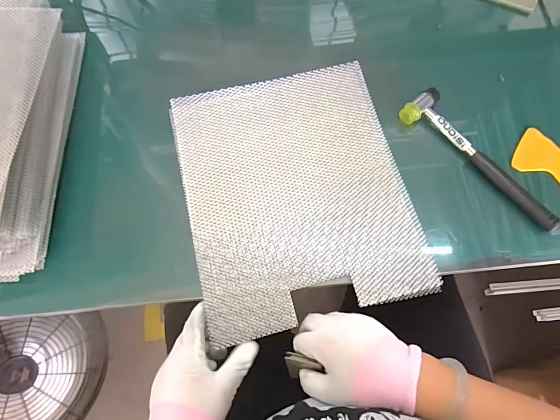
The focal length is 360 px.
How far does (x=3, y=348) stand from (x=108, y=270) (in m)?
0.260

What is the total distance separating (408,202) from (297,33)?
1.454ft

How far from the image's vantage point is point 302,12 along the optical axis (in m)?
0.691

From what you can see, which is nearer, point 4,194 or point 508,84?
point 4,194

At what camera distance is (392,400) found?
32.5 centimetres

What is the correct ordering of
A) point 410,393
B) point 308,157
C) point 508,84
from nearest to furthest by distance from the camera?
point 410,393 < point 308,157 < point 508,84

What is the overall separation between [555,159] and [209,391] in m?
0.519

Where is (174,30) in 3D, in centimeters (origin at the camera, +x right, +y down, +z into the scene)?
(-18.5, -31.7, 65.5)

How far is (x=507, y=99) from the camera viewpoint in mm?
772

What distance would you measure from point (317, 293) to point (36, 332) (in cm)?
74.6

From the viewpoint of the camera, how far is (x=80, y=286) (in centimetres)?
94.3

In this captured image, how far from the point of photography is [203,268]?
0.442 meters

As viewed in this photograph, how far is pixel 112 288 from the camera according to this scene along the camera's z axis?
39.08 inches

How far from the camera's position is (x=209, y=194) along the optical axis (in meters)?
0.478

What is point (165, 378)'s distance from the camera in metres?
0.392

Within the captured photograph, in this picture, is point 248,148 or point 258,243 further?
point 248,148

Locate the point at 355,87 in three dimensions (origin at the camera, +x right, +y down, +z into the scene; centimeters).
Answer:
(10.9, -17.4, 51.0)

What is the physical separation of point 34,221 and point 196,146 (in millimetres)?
205

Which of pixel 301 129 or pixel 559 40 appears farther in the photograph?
pixel 559 40

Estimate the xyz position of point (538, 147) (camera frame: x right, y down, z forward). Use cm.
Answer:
(35.3, -8.5, 47.7)

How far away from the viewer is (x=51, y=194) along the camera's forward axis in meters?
0.467

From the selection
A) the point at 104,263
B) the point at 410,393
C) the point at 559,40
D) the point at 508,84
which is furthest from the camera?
the point at 104,263

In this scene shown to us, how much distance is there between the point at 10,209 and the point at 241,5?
489 millimetres
